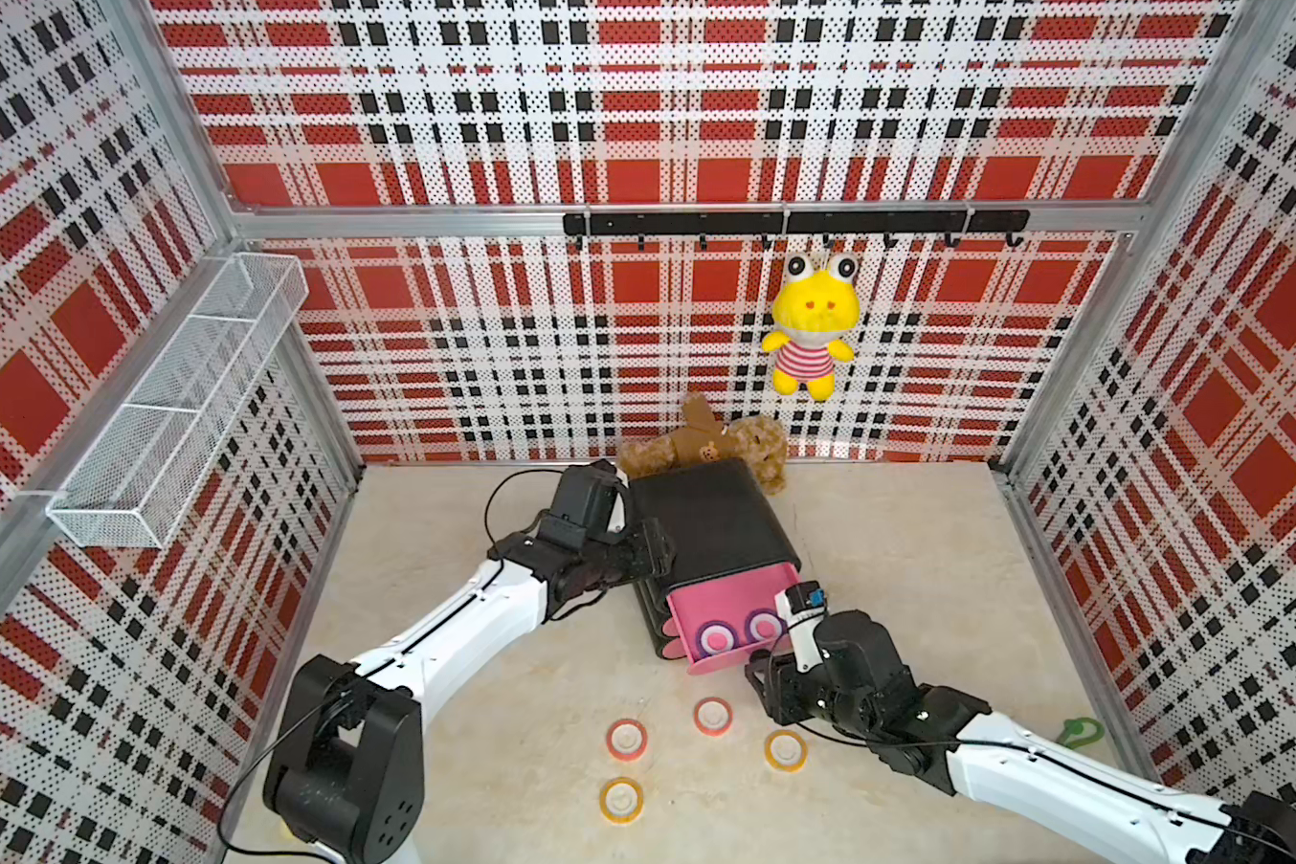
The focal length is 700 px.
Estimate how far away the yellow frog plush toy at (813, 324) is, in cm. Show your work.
True size ≈ 10.8 cm
Edge pixels: (773, 320), (853, 329)
Apparent size = √((853 − 773)² + (329 − 320)²) = 81 px
Depth = focal length × true size ÷ apparent size = 700 × 10.8 ÷ 81 = 93.3 cm
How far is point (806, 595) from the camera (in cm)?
74.4
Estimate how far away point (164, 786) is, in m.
0.81
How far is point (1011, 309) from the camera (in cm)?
104.8
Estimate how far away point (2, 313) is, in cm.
61.3
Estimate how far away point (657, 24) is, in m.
0.77
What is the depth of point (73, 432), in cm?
67.7
